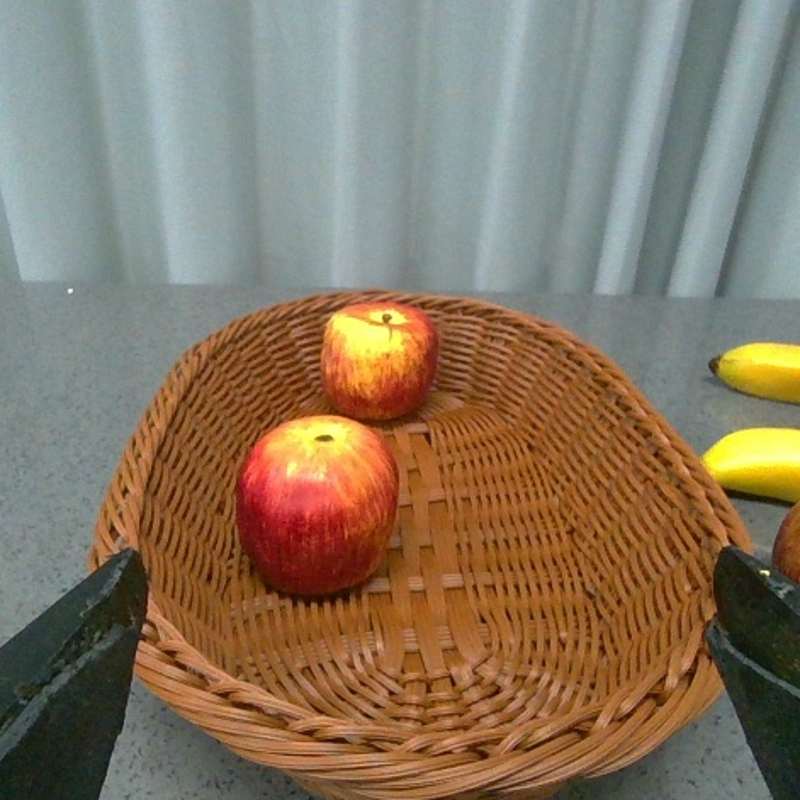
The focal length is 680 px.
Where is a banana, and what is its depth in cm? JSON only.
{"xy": [783, 372], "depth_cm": 46.5}
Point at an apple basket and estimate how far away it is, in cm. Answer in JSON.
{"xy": [518, 654], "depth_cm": 26.0}
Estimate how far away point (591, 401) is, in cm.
35.9
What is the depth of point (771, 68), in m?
0.574
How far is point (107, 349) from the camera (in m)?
0.530
